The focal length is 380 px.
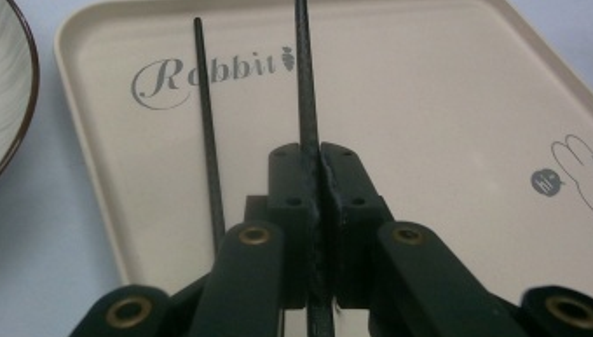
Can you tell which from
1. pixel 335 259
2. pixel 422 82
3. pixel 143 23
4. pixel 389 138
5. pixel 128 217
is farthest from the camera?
pixel 422 82

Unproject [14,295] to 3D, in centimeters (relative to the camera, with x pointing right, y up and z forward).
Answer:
(-10.1, -4.6, 13.1)

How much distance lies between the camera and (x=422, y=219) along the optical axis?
0.697ft

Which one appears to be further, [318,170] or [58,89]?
[58,89]

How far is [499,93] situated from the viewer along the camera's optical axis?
296 millimetres

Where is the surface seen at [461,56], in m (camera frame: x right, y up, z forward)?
(0.129, 0.088, 0.301)

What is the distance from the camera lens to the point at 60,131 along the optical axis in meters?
0.163

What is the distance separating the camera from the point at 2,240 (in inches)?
5.39

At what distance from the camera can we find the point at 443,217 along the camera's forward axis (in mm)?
218

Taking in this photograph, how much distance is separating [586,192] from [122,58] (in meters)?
0.313

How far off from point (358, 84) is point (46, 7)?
184mm

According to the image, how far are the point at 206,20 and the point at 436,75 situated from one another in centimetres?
16.7

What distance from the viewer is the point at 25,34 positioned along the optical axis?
5.68 inches

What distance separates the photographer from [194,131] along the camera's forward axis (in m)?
0.186

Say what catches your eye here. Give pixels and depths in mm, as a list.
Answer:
- tray [428,74]: 275 mm

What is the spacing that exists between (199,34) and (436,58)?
0.584ft

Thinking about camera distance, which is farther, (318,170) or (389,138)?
(389,138)

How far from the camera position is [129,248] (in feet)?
0.495
